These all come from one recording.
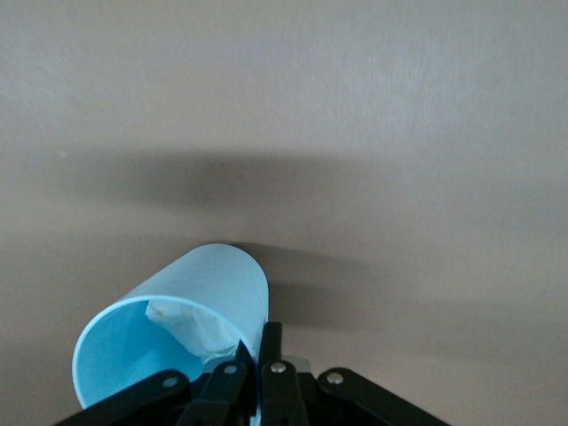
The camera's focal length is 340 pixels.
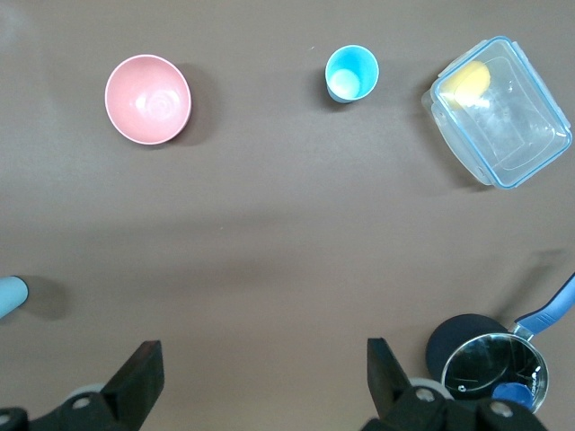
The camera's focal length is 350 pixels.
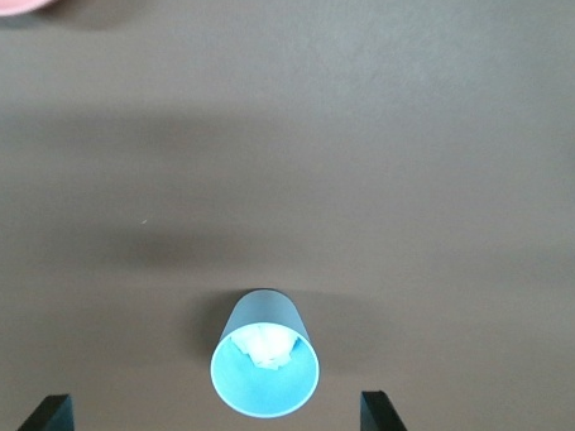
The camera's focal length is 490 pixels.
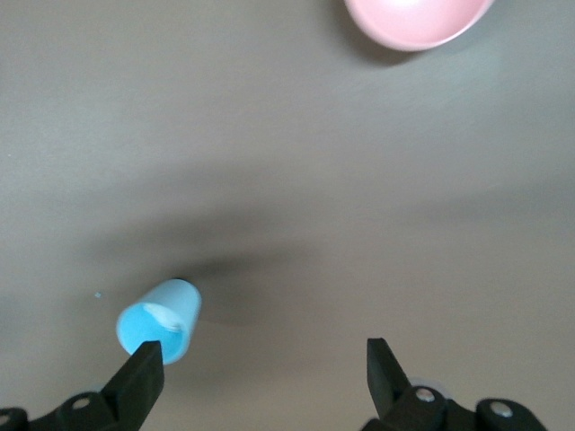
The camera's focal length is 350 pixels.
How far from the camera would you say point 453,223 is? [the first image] Approximately 18.7 centimeters.
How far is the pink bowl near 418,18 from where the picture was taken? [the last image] Approximately 33.7 centimeters.
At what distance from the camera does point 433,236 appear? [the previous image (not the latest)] Approximately 40.4 centimeters.
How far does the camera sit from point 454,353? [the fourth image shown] Approximately 45.0 centimeters.
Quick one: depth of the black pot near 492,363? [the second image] Approximately 60.6 centimeters.
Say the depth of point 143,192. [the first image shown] Approximately 19.9 centimeters.
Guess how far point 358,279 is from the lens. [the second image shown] Approximately 62.2 centimeters.
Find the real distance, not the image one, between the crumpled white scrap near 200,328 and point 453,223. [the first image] Approximately 15.3 centimeters.
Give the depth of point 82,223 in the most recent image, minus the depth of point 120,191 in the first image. 22.3 centimeters.
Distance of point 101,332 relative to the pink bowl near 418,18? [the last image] Approximately 53.3 centimeters.
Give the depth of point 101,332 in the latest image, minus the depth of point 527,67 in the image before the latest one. 9.6 centimeters.
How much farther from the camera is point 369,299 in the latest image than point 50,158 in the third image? 6.1 centimeters.
